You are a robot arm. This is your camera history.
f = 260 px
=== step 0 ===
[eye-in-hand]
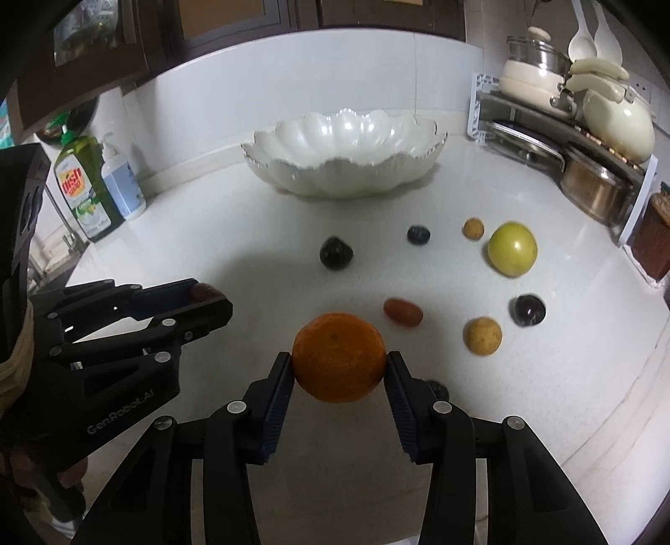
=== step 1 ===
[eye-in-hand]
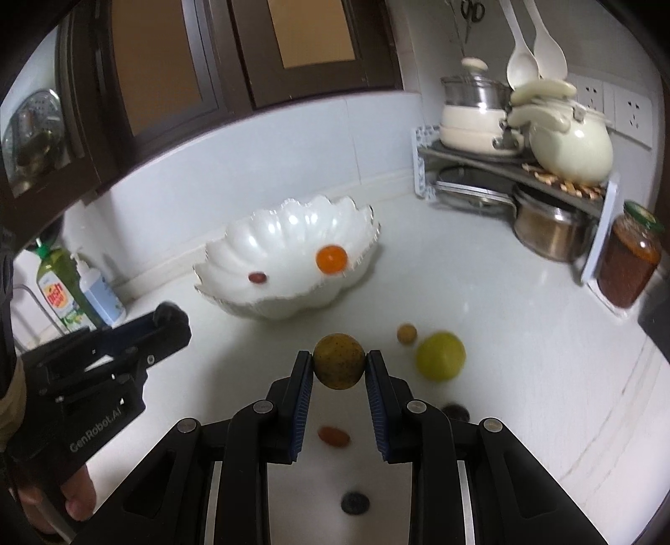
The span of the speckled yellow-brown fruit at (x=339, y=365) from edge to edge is 2.4 cm.
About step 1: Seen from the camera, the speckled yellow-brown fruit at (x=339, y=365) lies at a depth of 11.1 cm.
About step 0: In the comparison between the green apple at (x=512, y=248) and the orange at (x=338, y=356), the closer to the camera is the orange.
